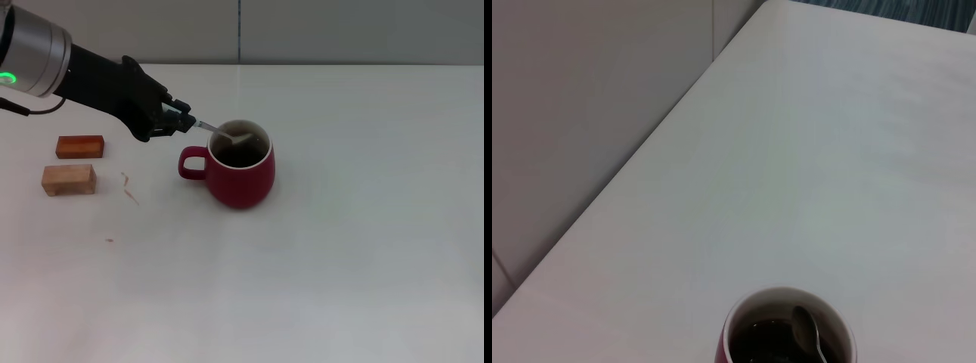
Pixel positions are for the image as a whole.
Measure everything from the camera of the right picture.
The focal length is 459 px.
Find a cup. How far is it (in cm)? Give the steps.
Location: (733, 327)
Edges: (724, 325), (844, 325)
Size in pixels = 844 - 724 = 120 px
Real size ≈ 7.5 cm
Depth = focal length · real size / size in pixels = 459 · 7.5 / 120 = 28.7 cm
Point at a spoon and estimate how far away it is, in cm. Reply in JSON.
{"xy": [806, 330], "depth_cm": 30.8}
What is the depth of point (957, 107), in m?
0.571
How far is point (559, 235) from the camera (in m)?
0.442
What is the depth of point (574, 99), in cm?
40.1
